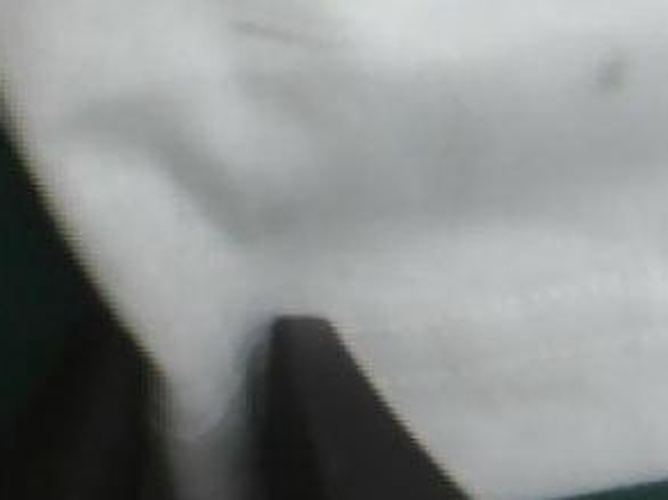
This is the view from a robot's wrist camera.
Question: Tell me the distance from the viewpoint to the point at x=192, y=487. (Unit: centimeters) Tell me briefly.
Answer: Close to 11.5 cm.

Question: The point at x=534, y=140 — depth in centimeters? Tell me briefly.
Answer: Somewhere near 11.6 cm.

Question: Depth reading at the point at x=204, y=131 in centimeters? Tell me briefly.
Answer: Approximately 10.8 cm.

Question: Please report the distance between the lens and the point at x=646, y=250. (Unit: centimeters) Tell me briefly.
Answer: 12.7 cm.

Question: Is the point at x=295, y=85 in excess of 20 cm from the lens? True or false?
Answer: false

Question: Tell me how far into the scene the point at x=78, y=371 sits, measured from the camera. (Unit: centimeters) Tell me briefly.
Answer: Maybe 10.2 cm.

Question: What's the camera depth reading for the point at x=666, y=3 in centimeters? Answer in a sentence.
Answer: It's roughly 11.6 cm from the lens.

